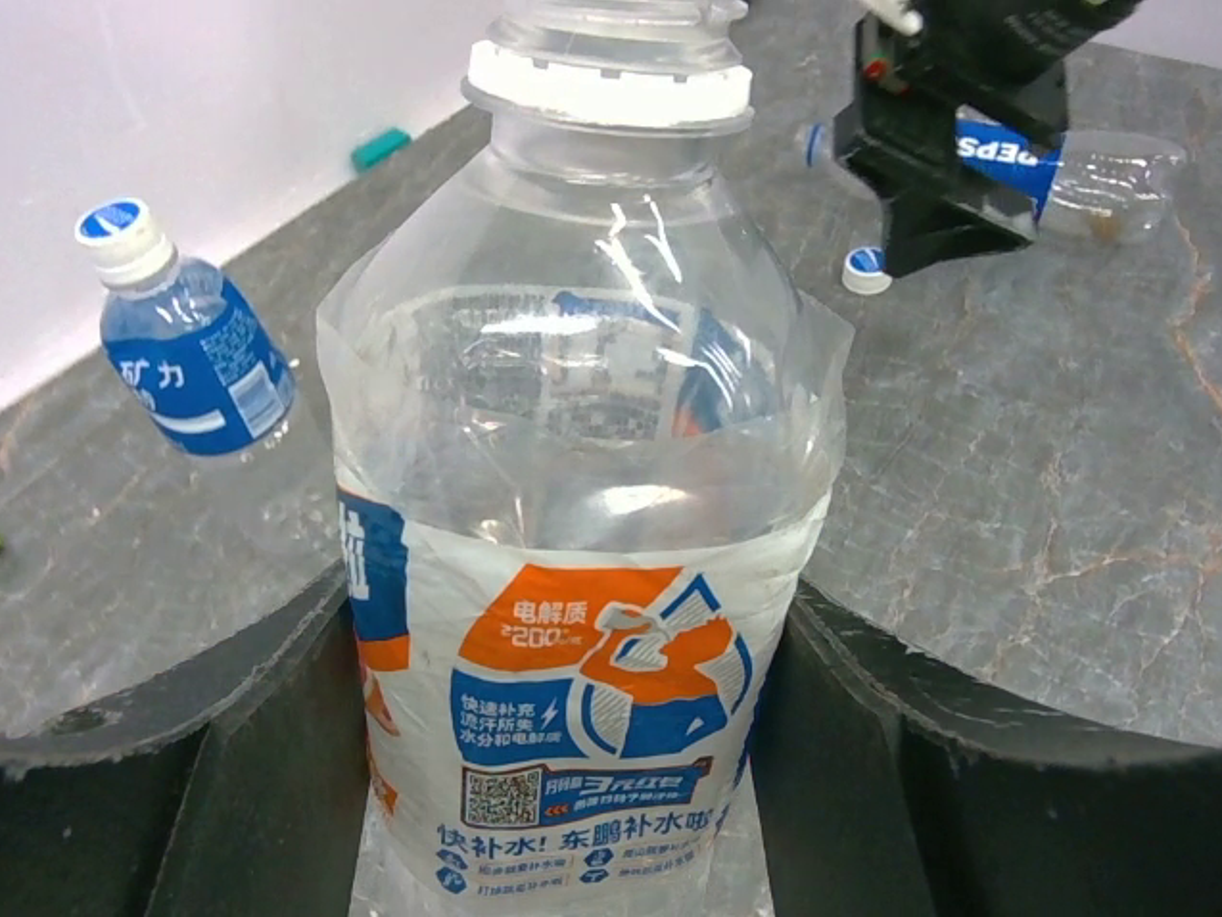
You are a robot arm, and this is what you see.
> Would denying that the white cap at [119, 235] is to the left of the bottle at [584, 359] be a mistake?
yes
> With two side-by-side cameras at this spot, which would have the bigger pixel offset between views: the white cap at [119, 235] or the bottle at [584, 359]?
the bottle
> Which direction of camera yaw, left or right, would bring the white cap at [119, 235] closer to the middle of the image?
left
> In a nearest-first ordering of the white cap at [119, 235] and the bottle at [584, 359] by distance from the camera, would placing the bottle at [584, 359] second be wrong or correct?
wrong
